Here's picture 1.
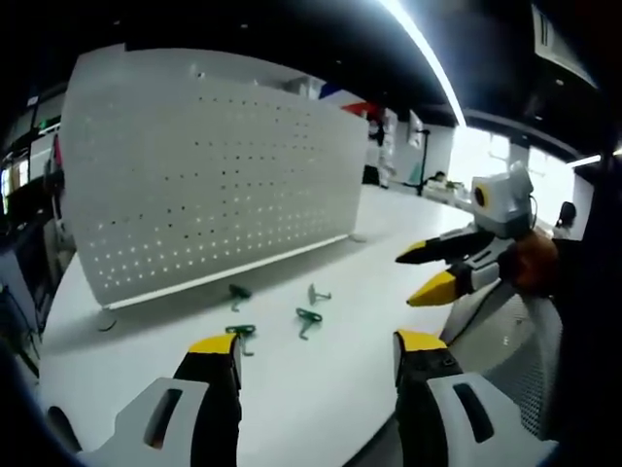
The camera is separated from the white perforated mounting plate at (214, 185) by 0.32 meters.
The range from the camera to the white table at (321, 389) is 0.20 meters.
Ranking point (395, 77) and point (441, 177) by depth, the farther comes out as point (441, 177).
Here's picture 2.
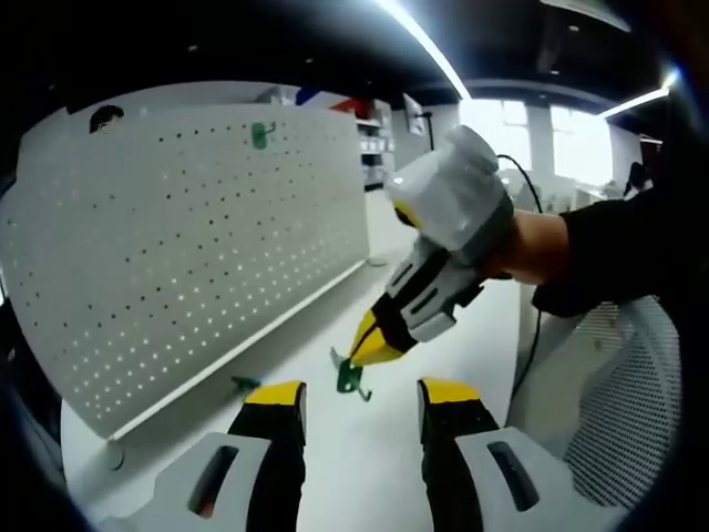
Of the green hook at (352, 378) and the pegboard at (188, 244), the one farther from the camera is the pegboard.
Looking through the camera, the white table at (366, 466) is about 0.17 meters away.
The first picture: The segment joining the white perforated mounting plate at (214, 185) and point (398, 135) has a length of 5.27 meters.
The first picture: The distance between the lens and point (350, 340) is 0.28 meters.
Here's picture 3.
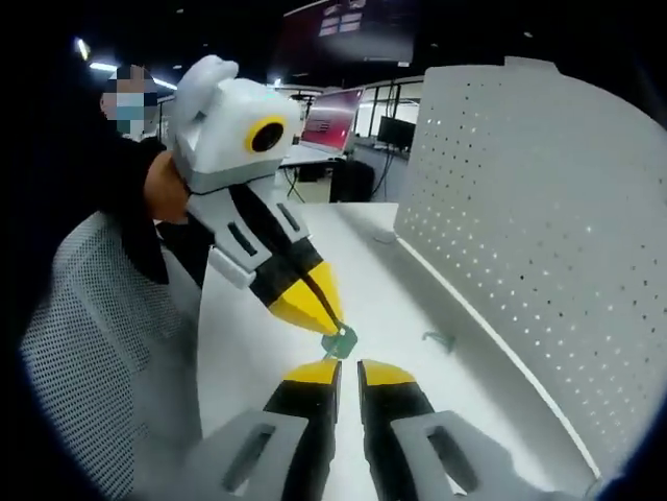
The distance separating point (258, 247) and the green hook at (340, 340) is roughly 0.08 meters.
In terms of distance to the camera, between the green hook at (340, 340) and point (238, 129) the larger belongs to the green hook at (340, 340).
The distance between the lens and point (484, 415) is 0.16 meters.
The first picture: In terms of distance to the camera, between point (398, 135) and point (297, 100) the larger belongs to point (398, 135).
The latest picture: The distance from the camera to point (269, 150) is 0.12 meters.
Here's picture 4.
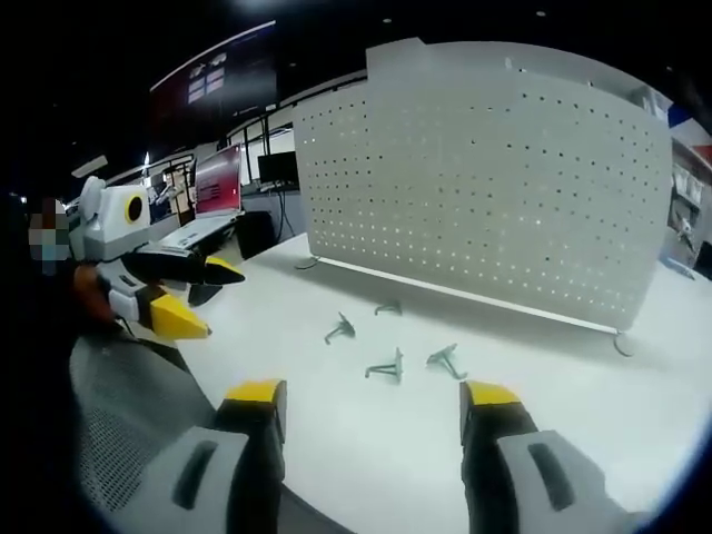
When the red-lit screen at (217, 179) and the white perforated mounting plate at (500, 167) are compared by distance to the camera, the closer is the white perforated mounting plate.
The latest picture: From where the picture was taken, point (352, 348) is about 0.31 meters away.
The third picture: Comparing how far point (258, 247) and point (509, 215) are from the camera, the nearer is point (258, 247).
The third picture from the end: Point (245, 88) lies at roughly 2.15 meters from the camera.
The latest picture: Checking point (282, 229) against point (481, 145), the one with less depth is point (481, 145).
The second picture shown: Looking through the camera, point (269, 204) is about 0.34 meters away.
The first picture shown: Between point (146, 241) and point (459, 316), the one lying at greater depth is point (459, 316).
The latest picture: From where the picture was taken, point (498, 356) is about 0.26 meters away.
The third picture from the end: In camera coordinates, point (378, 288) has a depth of 0.48 meters.
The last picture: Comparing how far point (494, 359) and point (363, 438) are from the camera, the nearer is point (363, 438).
